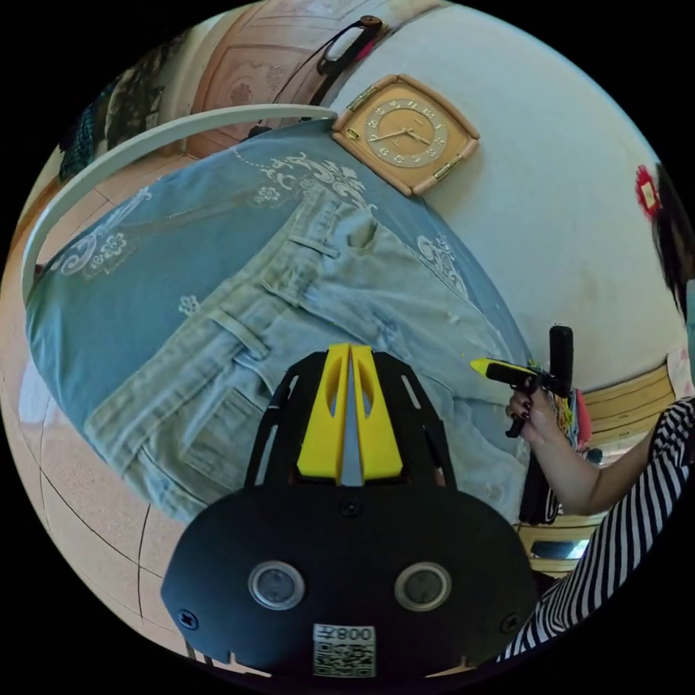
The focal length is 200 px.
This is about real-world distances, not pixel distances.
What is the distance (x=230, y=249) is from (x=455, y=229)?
37.96 inches

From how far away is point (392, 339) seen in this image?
0.343 meters

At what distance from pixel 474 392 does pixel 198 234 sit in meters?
0.643

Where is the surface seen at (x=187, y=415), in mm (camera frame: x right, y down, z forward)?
(-175, 66, 169)

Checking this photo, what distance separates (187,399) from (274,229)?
0.288m

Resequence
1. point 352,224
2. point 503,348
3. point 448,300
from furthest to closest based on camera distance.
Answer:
point 503,348 → point 448,300 → point 352,224

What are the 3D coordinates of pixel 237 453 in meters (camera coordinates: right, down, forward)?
(-0.123, 0.107, 0.184)

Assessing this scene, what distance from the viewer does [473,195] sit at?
23.99 inches

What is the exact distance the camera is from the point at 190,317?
7.72 inches

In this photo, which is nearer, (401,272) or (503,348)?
(401,272)

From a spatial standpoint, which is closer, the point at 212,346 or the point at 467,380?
the point at 212,346

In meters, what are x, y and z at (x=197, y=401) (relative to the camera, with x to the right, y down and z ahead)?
(-0.167, 0.051, 0.180)

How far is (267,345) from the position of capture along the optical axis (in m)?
0.235

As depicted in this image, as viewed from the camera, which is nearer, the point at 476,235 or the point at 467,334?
the point at 467,334

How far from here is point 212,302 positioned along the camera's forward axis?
21.4 cm

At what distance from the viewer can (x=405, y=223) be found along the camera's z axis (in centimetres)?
53.7

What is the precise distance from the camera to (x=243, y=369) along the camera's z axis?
21.4 centimetres

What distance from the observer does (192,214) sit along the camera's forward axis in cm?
21.3

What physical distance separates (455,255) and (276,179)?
0.682m

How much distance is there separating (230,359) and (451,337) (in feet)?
1.535

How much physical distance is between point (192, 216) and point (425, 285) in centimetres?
50.7

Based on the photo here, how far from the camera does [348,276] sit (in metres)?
0.340

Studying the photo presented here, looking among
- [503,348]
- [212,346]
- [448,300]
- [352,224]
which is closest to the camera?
[212,346]
